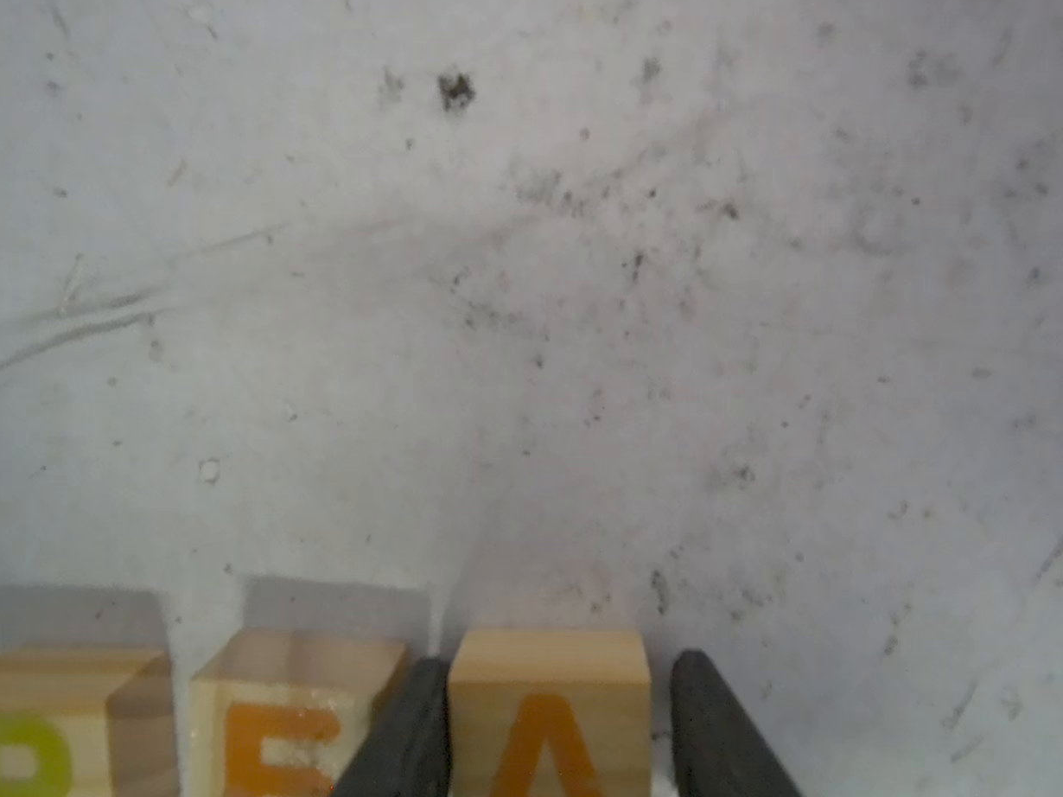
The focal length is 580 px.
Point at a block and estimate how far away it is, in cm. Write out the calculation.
Location: (550, 694)
Edge pixels: (452, 752), (650, 752)
Size in pixels = 650 - 452 = 198 px
Physical size ≈ 3.0 cm
Distance from the camera = focal length * physical size / size in pixels = 580 * 3.0 / 198 = 8.8 cm
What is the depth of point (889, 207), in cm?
9.2
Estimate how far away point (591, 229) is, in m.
0.095
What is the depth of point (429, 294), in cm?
9.7
